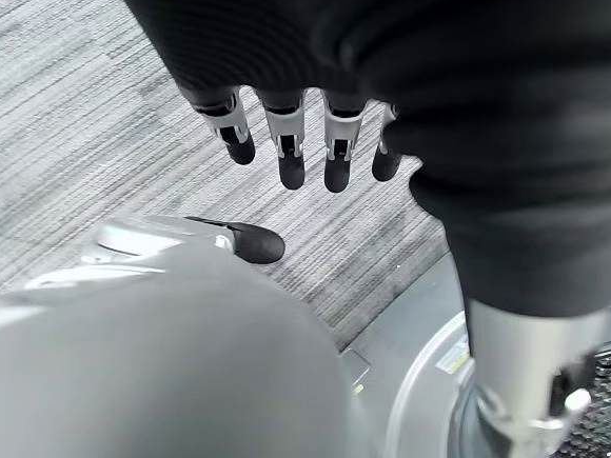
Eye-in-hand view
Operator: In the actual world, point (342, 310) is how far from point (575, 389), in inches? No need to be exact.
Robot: around 22 inches
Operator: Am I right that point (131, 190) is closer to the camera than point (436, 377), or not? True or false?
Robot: false
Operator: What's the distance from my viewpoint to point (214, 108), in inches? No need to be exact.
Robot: around 5 inches
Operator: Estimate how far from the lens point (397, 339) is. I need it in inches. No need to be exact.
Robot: around 20 inches
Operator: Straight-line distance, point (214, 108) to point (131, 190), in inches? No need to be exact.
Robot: around 19 inches
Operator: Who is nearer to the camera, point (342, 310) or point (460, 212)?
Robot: point (460, 212)
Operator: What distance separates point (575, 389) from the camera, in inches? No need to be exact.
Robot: around 3 inches
